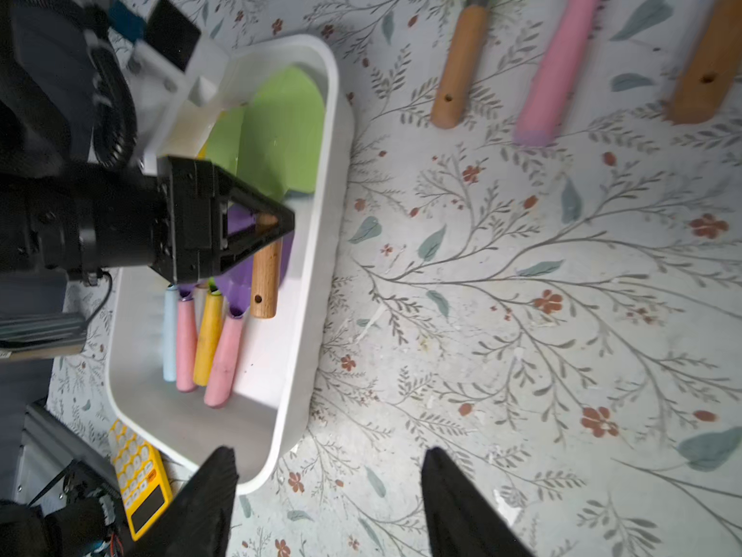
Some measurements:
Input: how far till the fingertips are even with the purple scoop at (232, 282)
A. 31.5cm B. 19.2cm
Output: B. 19.2cm
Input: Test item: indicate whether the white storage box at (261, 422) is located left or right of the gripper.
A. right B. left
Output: B. left
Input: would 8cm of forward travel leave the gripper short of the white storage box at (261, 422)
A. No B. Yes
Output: B. Yes
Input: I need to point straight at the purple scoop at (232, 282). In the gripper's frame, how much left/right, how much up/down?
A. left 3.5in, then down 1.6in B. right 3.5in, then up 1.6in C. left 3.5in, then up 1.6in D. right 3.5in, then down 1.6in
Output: A. left 3.5in, then down 1.6in
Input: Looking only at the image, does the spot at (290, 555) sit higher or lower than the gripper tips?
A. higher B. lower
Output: B. lower
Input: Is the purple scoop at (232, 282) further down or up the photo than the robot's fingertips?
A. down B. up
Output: B. up
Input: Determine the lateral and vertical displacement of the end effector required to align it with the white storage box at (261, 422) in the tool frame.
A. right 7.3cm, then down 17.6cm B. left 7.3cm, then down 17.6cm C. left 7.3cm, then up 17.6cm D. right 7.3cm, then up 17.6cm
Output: B. left 7.3cm, then down 17.6cm
